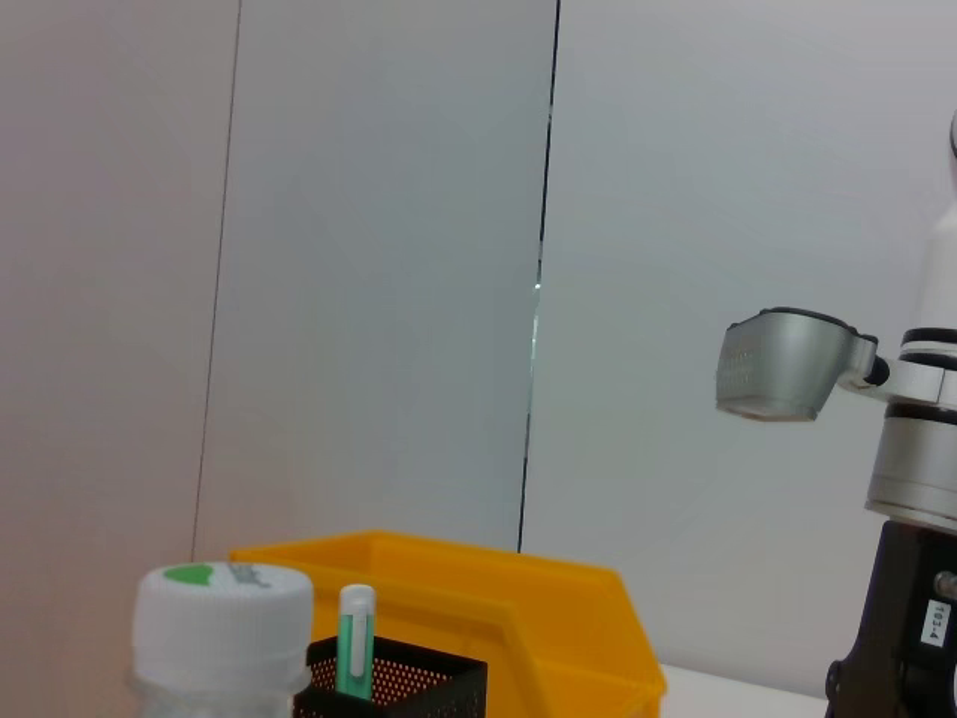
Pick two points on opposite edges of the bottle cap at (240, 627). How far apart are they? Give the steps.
Physical span ~ 3.0 cm
Edge pixels: (133, 626), (310, 628)
Span in pixels = sqrt((310 - 133)**2 + (628 - 626)**2) = 177 px
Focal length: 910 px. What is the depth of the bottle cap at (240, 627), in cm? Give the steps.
Distance from the camera = focal length * physical span / span in pixels = 910 * 3.0 / 177 = 15.4 cm
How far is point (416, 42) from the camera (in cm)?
73.5
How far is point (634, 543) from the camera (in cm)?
83.7
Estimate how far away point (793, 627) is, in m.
0.77
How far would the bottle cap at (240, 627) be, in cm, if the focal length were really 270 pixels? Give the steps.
Distance from the camera = focal length * physical span / span in pixels = 270 * 3.0 / 177 = 4.6 cm
